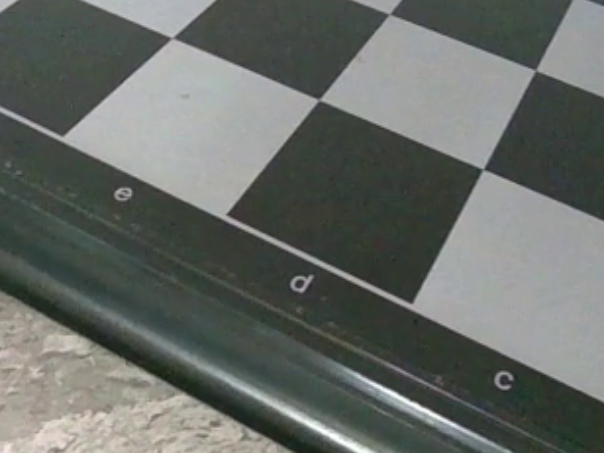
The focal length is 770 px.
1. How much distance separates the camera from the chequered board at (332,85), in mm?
176
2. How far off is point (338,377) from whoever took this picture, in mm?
135
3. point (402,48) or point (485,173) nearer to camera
point (485,173)
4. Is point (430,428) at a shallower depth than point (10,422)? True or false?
true
